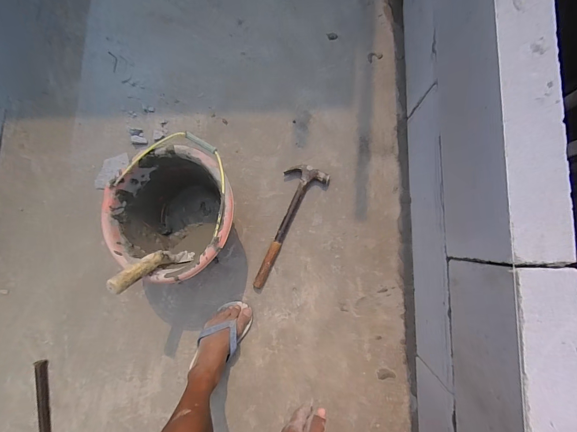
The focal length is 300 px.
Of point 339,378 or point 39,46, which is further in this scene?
point 39,46

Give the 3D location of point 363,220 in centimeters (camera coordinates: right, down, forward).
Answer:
(20.1, 1.1, 81.5)

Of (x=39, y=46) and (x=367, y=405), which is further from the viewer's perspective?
(x=39, y=46)

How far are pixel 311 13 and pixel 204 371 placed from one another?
97.5cm

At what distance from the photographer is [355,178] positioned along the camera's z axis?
2.698 feet

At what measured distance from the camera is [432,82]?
0.63 metres

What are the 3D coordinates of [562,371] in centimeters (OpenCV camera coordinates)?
(32.8, 18.7, 36.3)

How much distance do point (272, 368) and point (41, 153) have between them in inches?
36.38

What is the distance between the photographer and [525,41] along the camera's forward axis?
39.9 cm

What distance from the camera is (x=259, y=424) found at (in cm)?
78.0

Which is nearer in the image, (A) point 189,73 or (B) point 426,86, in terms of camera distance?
(B) point 426,86

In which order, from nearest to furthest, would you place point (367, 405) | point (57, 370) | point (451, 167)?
point (451, 167) → point (367, 405) → point (57, 370)

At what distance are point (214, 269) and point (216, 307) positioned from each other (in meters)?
0.10

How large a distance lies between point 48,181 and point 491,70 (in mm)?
1113

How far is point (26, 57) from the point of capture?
89.8cm

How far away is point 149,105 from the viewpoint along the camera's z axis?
887 millimetres

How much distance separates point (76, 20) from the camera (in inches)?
37.09

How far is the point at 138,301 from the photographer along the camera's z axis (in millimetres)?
844

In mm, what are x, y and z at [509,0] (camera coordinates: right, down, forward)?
(293, -286, 402)

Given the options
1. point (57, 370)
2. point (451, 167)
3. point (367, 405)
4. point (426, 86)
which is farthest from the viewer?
point (57, 370)

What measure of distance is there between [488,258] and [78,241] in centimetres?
99.3

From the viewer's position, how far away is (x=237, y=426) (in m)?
0.78

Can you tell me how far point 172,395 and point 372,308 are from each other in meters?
0.57
